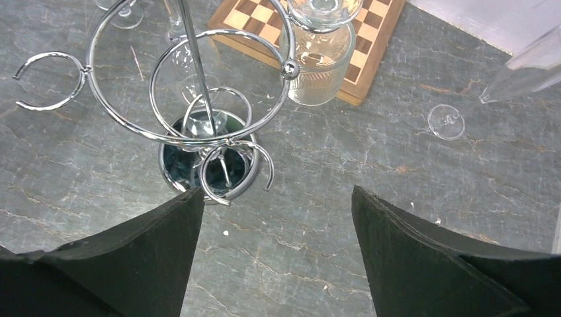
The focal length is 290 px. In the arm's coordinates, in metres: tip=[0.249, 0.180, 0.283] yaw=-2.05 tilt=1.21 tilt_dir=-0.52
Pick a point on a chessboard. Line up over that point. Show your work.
Chessboard: pixel (250, 16)
Spot straight below the gripper: (258, 232)
Error right in the picture ~ -0.025 m
Error up in the picture ~ 0.351 m
Picture right, in the arm's axes = (cos(yaw), sin(yaw)) = (cos(-2.05), sin(-2.05)) = (-0.461, -0.887)
Picture up, in the arm's axes = (-sin(yaw), cos(yaw)) = (0.887, -0.461)
Move = error right * picture right + error up * picture up = -0.025 * (-0.461, -0.887) + 0.351 * (0.887, -0.461) = (0.323, -0.140) m
New position = tip + move = (0.249, 0.180) + (0.323, -0.140) = (0.572, 0.040) m
Distance to move = sqrt(0.323**2 + (-0.140)**2) = 0.352 m
Lined up before the move (within 0.02 m)? 0.352 >= 0.02, so no
